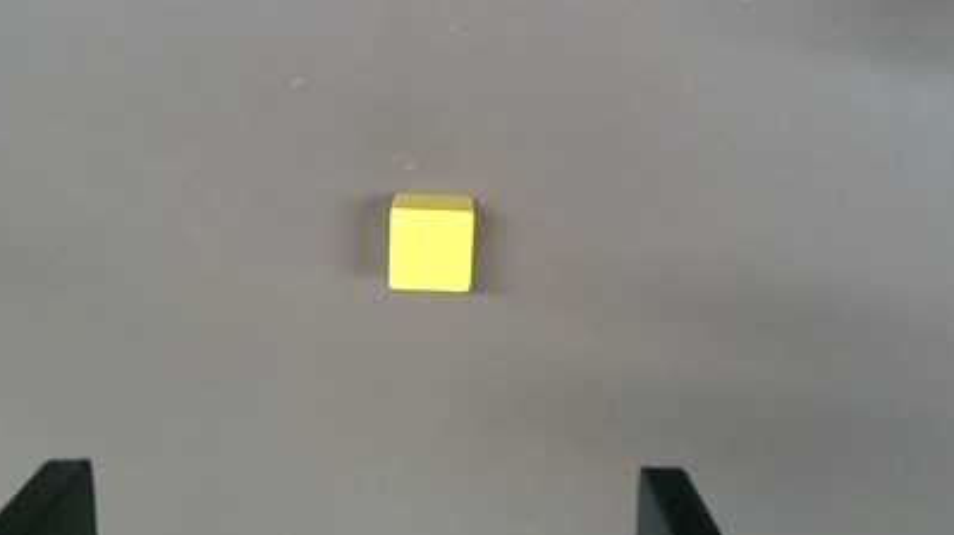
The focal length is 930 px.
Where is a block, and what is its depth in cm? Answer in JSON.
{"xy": [433, 242], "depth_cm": 55.2}
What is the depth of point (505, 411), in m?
0.625
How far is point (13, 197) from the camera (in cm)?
60.9
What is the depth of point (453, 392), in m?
0.624
